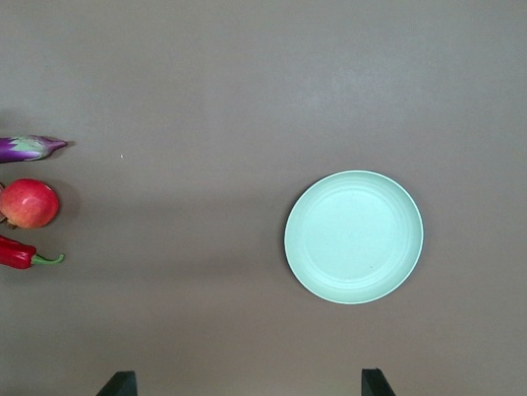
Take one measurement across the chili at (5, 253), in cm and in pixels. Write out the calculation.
Physical span ≈ 4.3 cm
Opposite edges: (2, 263), (11, 239)
Span in the image = √((11 - 2)² + (263 - 239)²) = 26 px
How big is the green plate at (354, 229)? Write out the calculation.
Physical span ≈ 22.6 cm
Opposite edges: (304, 286), (402, 188)
Span in the image = √((402 - 304)² + (286 - 188)²) = 139 px
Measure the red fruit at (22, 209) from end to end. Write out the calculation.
Physical span ≈ 7.9 cm
Opposite edges: (9, 223), (46, 185)
Span in the image = √((46 - 9)² + (223 - 185)²) = 53 px
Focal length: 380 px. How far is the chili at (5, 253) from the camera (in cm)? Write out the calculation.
Distance = focal length · physical span / span in the image = 380 · 4.3 / 26 = 62.8 cm
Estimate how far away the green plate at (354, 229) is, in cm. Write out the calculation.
Distance = focal length · physical span / span in the image = 380 · 22.6 / 139 = 61.8 cm
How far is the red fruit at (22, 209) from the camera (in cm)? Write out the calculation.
Distance = focal length · physical span / span in the image = 380 · 7.9 / 53 = 56.6 cm
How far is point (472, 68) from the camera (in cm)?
57.0
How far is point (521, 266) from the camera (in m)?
0.648
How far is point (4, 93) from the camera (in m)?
0.599
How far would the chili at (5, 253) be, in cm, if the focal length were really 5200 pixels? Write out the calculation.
Distance = focal length · physical span / span in the image = 5200 · 4.3 / 26 = 860.0 cm
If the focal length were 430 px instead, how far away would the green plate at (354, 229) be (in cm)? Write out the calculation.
Distance = focal length · physical span / span in the image = 430 · 22.6 / 139 = 69.9 cm
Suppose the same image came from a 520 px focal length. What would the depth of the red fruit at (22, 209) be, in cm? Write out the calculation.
Distance = focal length · physical span / span in the image = 520 · 7.9 / 53 = 77.5 cm
